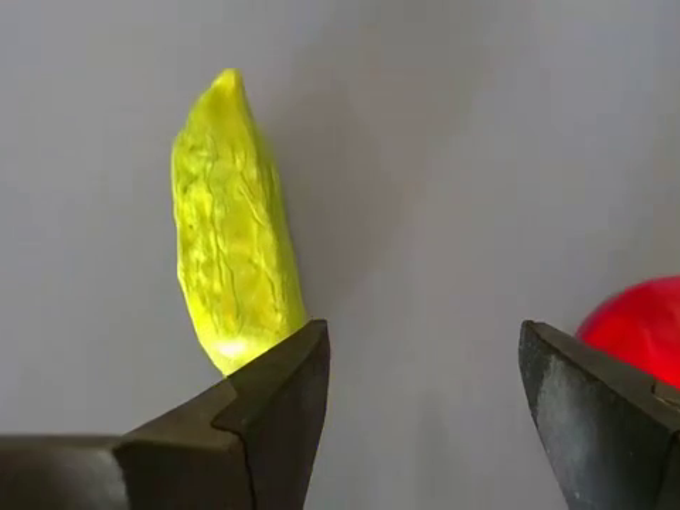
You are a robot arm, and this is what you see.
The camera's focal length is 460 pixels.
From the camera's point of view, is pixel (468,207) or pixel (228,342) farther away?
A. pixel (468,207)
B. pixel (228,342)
A.
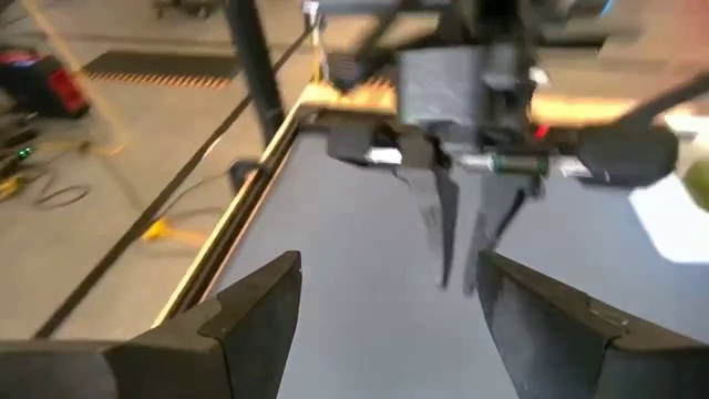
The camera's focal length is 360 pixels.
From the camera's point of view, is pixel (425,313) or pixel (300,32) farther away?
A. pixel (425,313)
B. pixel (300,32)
B.
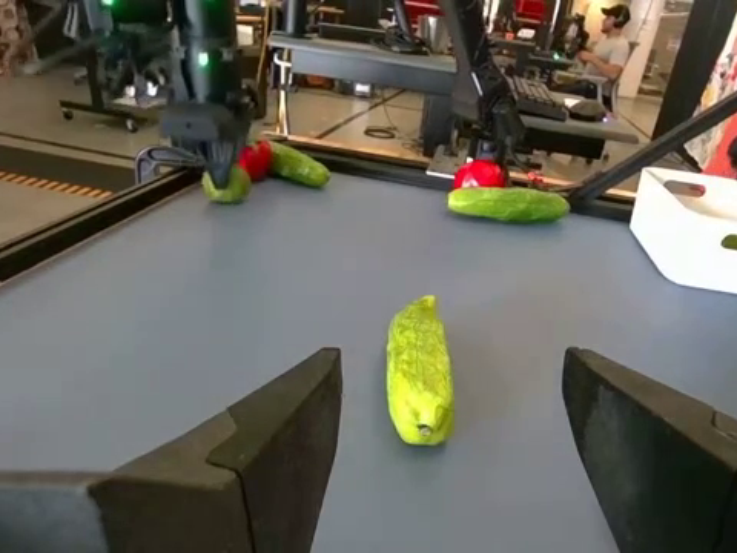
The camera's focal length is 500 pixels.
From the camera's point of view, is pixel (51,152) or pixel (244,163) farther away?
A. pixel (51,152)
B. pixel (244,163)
A.
